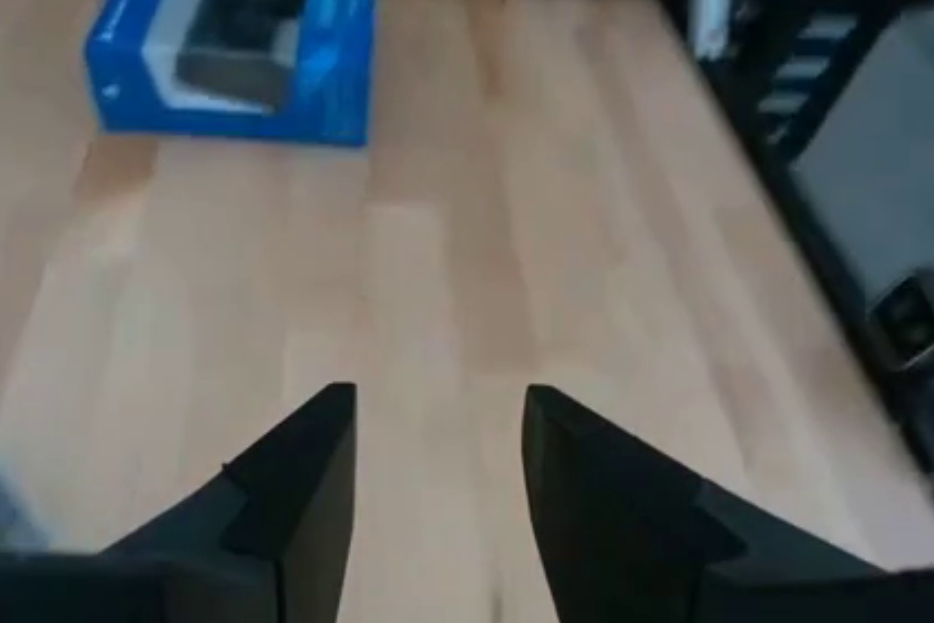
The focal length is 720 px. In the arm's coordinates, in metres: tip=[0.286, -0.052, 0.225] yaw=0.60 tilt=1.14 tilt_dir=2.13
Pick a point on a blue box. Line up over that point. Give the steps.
Blue box: at (178, 85)
Where the gripper would land: below the picture
Error right in the picture ~ -0.134 m
Error up in the picture ~ 0.386 m
Picture right, in the arm's axes = (cos(yaw), sin(yaw)) = (cos(0.60), sin(0.60)) = (0.825, 0.565)
Picture up, in the arm's axes = (-sin(yaw), cos(yaw)) = (-0.565, 0.825)
Move = error right * picture right + error up * picture up = -0.134 * (0.825, 0.565) + 0.386 * (-0.565, 0.825) = (-0.329, 0.243) m
Target = tip + move = (0.286, -0.052) + (-0.329, 0.243) = (-0.043, 0.191) m
Distance to move = sqrt((-0.329)**2 + 0.243**2) = 0.409 m
Lined up before moving (within 0.02 m)? 0.409 >= 0.02, so no
